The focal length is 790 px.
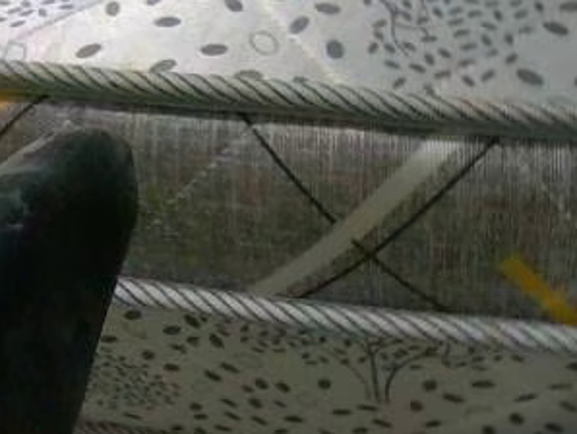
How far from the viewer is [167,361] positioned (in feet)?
0.985

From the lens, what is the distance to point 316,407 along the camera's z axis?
0.315 metres

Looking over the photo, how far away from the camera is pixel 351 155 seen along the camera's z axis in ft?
0.747

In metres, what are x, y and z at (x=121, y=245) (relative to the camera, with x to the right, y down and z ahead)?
(-0.021, 0.003, 0.102)

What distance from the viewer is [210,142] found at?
0.772 ft

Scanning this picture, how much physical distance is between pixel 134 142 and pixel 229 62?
3.7cm

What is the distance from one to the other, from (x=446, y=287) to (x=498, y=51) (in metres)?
0.074

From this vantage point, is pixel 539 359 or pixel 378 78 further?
pixel 539 359

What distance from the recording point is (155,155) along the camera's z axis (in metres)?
0.240

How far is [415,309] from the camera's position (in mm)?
251

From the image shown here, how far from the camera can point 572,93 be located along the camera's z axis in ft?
0.726

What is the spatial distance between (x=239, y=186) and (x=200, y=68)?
0.038m

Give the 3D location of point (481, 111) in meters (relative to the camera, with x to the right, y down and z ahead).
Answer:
(0.055, -0.030, 0.220)

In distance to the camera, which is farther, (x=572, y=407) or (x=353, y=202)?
(x=572, y=407)

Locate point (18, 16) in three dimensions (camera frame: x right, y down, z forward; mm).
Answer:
(-90, -67, 262)

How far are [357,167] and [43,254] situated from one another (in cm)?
15.9

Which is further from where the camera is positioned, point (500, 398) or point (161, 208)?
point (500, 398)

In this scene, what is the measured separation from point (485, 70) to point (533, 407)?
125 mm

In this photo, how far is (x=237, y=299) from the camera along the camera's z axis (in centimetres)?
25.9

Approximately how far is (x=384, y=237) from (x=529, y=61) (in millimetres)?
69

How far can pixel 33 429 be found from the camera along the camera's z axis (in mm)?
77
